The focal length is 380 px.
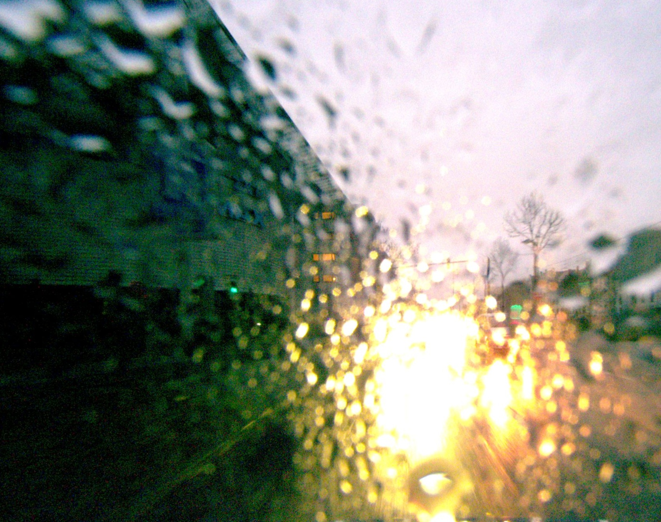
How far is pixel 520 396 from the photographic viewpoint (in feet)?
22.3

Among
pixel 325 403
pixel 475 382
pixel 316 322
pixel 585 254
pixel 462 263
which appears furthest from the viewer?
pixel 316 322

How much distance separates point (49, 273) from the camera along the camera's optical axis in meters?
28.8

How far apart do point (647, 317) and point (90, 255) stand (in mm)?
61565

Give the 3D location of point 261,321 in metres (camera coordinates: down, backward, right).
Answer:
(4.82, -31.24, -5.14)

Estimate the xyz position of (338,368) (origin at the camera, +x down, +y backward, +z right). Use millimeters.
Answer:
(3622, -12764, 282)

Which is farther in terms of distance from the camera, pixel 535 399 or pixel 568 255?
pixel 568 255

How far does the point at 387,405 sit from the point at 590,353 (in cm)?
1059

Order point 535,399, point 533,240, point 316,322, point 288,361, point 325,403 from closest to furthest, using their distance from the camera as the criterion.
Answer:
point 535,399 < point 325,403 < point 288,361 < point 533,240 < point 316,322

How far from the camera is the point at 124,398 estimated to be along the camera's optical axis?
8.37 m

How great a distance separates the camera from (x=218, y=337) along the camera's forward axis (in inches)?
977

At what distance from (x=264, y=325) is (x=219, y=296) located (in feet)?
17.7

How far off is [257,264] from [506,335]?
26.0m

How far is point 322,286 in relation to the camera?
178 feet

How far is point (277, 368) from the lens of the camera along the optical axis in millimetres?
12689

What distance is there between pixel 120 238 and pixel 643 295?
78.3 meters

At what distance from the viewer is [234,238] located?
114 ft

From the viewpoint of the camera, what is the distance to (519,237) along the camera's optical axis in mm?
25207

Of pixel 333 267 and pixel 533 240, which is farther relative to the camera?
pixel 333 267

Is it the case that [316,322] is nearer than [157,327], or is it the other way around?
[157,327]

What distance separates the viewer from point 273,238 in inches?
1541

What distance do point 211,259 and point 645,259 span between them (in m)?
74.1

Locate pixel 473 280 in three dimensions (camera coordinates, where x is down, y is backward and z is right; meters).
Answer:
(3.08, -61.72, 24.04)
